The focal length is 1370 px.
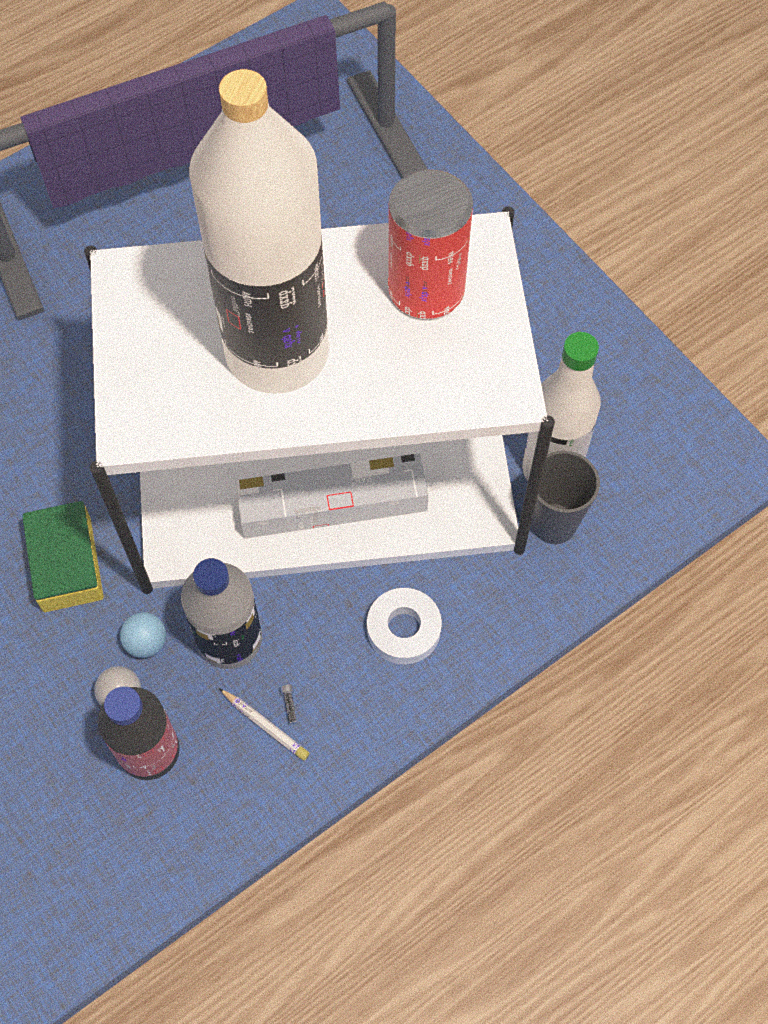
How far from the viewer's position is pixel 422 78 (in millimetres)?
2678

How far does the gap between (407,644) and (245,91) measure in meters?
0.591

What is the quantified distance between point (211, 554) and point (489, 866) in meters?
0.903

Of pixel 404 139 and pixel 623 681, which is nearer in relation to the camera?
pixel 404 139

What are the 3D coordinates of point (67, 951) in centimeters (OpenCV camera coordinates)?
(-27.7, 38.4, 119.8)

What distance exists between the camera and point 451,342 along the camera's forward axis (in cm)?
115.6

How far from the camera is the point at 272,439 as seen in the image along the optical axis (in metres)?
1.117

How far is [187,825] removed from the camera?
124.5 centimetres

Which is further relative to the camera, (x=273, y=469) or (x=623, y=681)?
(x=623, y=681)

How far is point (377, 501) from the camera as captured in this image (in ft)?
4.348

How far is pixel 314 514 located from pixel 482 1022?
3.176 feet

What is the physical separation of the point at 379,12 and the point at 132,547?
61.7 cm

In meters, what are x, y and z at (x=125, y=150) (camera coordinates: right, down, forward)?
(-0.267, -0.373, 1.415)

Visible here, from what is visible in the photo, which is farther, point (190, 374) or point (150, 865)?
point (150, 865)

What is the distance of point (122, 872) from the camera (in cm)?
122.7

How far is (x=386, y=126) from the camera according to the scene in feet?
5.157

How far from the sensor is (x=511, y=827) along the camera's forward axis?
205.5cm
